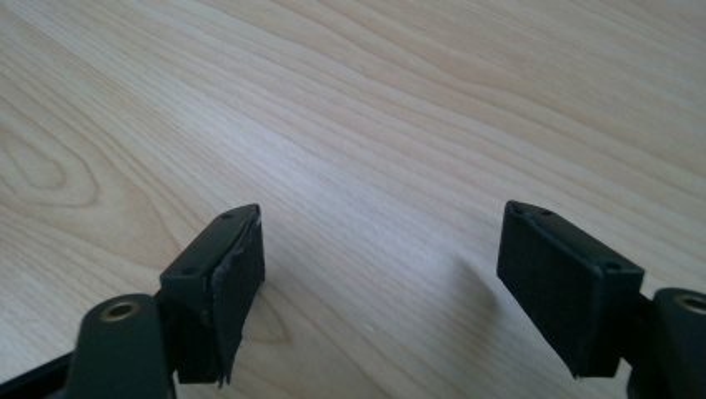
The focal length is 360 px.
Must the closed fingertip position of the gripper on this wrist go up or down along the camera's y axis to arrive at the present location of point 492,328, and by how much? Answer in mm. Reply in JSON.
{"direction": "down", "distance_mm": 33}

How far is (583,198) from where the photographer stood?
0.133 m

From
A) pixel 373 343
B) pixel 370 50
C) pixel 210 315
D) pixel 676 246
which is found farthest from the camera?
pixel 370 50

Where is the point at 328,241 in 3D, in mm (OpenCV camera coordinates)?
(-8, 14, 119)

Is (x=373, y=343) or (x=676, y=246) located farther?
(x=676, y=246)

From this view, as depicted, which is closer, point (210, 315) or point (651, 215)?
point (210, 315)

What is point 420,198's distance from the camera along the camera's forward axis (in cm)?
12.9

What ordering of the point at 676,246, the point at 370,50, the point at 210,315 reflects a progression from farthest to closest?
the point at 370,50 > the point at 676,246 > the point at 210,315

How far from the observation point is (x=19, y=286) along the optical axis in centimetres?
10.7

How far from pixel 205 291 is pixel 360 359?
0.193 feet

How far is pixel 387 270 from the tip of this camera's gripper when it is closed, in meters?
0.017

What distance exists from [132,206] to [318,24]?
0.113 meters

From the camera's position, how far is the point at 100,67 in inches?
5.83

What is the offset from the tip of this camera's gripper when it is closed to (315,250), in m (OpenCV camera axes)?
(-0.021, 0.010, 0.005)

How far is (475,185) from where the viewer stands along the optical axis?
13.3 centimetres

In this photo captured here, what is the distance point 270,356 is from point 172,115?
9.7 centimetres

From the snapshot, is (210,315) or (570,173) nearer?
(210,315)

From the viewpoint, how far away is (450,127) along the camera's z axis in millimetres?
144

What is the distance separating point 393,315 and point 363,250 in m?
0.022

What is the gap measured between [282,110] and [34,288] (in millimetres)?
98

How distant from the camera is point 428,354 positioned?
106 mm

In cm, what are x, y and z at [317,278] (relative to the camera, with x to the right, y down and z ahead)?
(-1.1, 2.5, 11.4)

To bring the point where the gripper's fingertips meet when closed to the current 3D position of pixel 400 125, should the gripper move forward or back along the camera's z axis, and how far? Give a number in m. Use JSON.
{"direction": "forward", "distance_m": 0.031}

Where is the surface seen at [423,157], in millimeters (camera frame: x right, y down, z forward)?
(27, -16, 137)

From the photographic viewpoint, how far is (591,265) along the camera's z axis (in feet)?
0.213

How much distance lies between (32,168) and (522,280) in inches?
6.25

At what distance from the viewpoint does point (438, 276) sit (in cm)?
11.6
